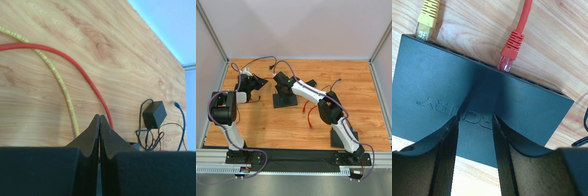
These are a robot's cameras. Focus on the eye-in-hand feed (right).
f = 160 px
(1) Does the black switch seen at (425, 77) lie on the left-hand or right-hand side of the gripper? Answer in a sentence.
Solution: With respect to the fingers, the black switch seen at (425, 77) is located on the left.
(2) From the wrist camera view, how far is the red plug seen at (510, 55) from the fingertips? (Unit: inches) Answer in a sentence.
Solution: The gap from the gripper tips to the red plug seen at (510, 55) is around 2.6 inches.
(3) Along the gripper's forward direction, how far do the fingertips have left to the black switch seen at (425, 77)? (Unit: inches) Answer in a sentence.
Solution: Depth-wise, along the approach, the black switch seen at (425, 77) lies in front of the fingers by 0.7 inches.
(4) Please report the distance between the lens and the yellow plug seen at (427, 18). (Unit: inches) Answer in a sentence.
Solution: The distance from the camera to the yellow plug seen at (427, 18) comes out to 5.0 inches.
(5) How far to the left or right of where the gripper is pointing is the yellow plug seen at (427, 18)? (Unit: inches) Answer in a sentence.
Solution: The left/right displacement of the yellow plug seen at (427, 18) relative to the tool tip is 1.5 inches left.
